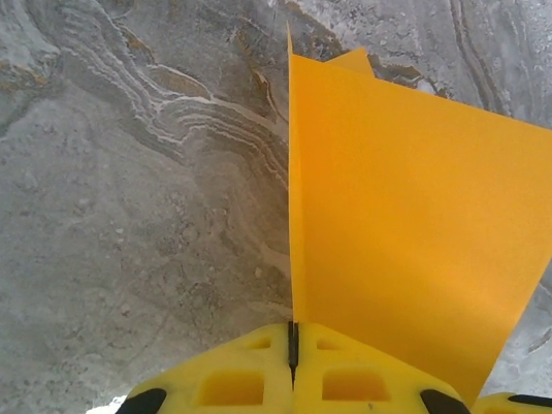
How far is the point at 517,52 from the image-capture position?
0.18 meters

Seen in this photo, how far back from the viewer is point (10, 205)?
0.290 feet

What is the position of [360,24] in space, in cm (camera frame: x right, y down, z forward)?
(2.8, -6.1, 13.3)

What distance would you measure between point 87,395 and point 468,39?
0.596 feet

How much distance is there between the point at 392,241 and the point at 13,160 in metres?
0.09

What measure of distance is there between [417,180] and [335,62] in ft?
0.16

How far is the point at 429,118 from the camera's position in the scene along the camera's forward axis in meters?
0.10

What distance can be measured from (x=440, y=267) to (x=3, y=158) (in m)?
0.11

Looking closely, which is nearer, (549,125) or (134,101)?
(134,101)

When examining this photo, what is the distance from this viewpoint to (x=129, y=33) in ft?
0.32

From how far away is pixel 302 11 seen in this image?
122 millimetres

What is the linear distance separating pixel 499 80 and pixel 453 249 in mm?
112

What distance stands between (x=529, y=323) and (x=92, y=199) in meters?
0.21

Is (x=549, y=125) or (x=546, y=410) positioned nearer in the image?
(x=546, y=410)

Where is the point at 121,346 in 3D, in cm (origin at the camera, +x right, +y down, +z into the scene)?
(-3.9, 3.5, 10.2)

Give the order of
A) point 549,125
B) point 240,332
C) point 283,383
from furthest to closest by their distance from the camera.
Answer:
point 549,125
point 240,332
point 283,383

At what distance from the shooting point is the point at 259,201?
0.12m

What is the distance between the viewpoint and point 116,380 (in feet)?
0.34

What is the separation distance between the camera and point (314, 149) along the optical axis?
0.10 metres

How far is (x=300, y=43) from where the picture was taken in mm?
122

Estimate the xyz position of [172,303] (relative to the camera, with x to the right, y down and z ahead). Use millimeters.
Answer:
(-27, 25, 108)

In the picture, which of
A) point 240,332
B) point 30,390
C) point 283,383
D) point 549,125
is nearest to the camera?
point 283,383

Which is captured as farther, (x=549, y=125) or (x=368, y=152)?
(x=549, y=125)
